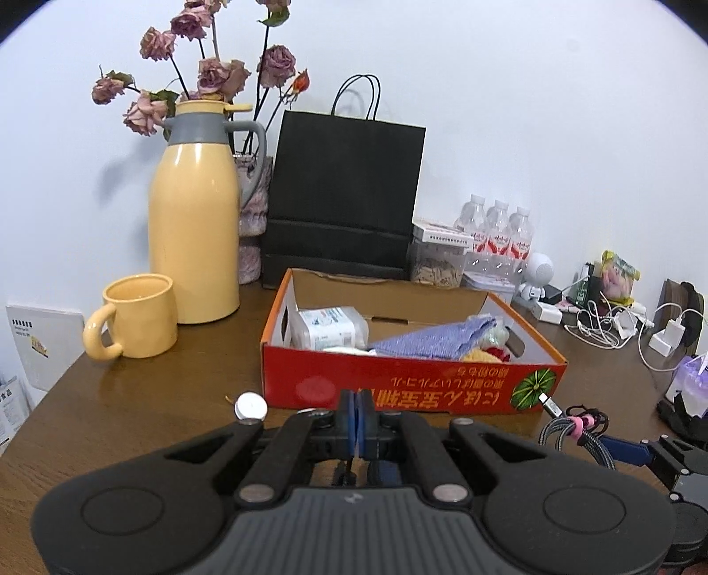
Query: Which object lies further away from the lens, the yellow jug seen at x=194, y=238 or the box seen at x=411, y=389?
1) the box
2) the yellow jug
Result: 2
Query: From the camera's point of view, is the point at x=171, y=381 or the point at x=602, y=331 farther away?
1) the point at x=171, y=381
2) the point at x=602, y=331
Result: 2
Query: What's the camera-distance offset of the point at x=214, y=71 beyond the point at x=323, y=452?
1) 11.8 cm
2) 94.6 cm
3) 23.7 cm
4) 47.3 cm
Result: 3
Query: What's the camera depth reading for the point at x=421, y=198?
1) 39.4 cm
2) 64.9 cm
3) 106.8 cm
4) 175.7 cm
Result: 2
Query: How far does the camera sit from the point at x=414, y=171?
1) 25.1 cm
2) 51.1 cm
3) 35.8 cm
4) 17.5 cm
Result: 2
